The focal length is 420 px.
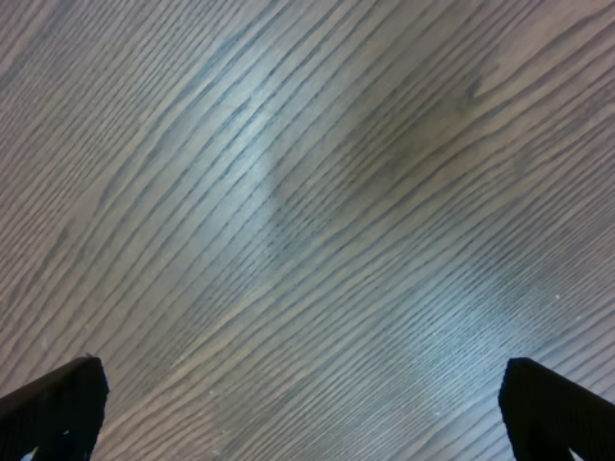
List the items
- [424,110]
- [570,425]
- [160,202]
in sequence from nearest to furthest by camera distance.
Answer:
[570,425] < [424,110] < [160,202]

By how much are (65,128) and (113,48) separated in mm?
59

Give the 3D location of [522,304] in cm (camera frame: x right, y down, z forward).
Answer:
(14.1, 4.8, 27.5)

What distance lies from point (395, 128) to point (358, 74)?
3.8 centimetres

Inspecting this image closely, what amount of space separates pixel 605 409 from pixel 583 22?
0.789 ft

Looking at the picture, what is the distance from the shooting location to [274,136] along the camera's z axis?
253mm

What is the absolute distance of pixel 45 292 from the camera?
0.288 meters

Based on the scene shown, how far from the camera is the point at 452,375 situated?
291mm

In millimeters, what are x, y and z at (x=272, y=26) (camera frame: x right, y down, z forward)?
(-20, -117, 237)

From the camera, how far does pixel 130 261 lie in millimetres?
279

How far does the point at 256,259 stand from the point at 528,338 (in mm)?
190

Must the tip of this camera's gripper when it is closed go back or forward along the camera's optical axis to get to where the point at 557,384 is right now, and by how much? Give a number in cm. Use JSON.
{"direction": "back", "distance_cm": 1.8}

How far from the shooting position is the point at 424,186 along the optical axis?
0.844 feet

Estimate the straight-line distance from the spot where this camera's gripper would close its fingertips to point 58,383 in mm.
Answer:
48

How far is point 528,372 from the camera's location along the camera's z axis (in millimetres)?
85

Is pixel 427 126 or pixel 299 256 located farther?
pixel 299 256

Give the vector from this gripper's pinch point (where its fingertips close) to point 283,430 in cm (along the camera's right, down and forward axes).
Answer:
(-1.5, 11.5, 21.4)

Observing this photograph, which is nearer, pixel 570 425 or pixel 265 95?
pixel 570 425

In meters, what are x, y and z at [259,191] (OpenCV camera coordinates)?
(-0.030, -0.025, 0.262)

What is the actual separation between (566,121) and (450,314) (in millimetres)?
137

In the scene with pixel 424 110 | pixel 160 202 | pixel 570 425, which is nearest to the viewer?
pixel 570 425

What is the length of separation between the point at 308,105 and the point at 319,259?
9.7 centimetres

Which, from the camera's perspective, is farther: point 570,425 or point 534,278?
point 534,278

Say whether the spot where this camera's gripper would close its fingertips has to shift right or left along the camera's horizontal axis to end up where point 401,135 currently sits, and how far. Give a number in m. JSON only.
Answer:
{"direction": "right", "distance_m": 0.059}

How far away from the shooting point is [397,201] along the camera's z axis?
0.854 ft

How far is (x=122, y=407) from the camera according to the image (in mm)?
311

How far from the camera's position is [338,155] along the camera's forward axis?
0.834 ft
